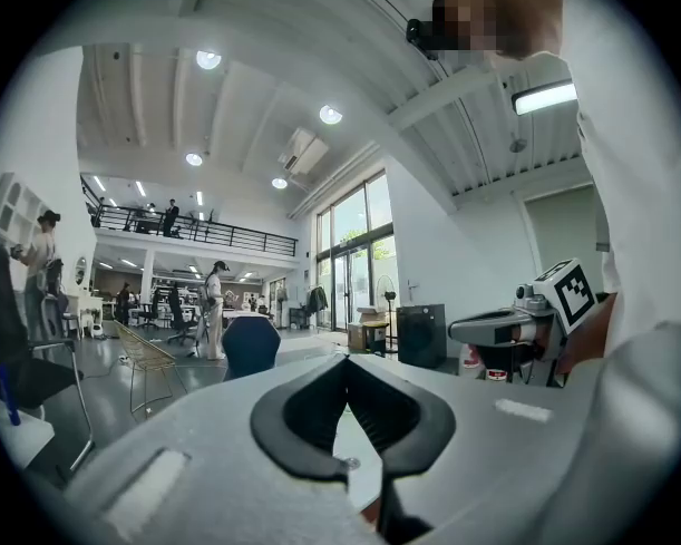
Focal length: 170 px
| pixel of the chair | (251, 347) |
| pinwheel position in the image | pinwheel not visible |
